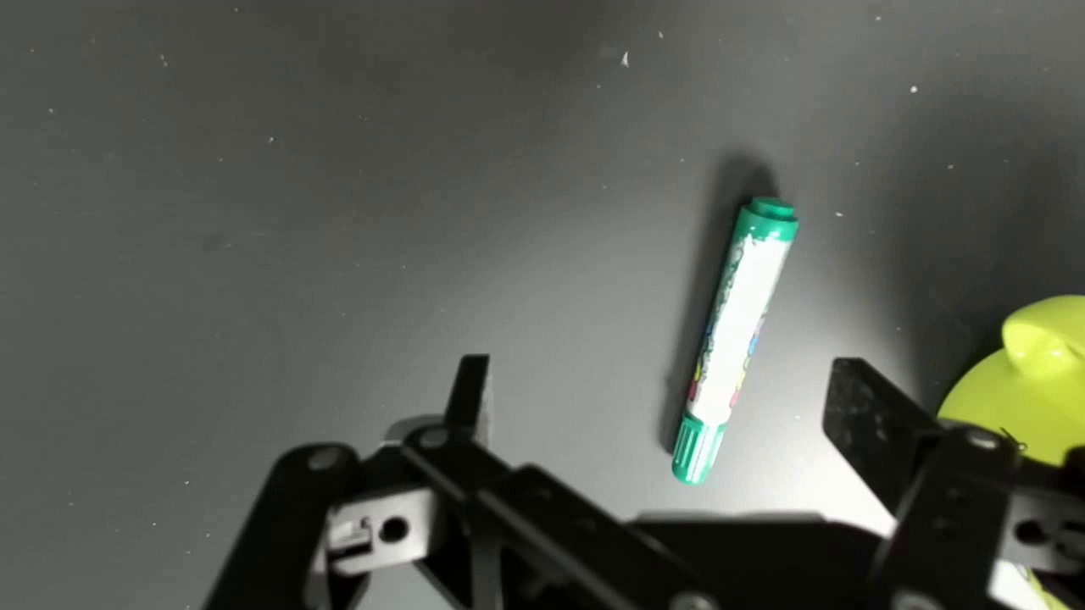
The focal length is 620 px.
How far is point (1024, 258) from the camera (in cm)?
22.1
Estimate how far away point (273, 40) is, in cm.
21.4
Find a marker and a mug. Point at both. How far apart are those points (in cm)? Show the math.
Marker: at (736, 326), depth ≈ 22.3 cm
Mug: at (1004, 402), depth ≈ 21.8 cm
Offset in the image plane ≈ 9.6 cm
Depth offset = 22.3 - 21.8 = 0.5 cm
Total distance = √(offset in the image plane² + depth offset²) = √(9.6² + 0.5²) = 9.6 cm
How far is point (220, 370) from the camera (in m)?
0.269
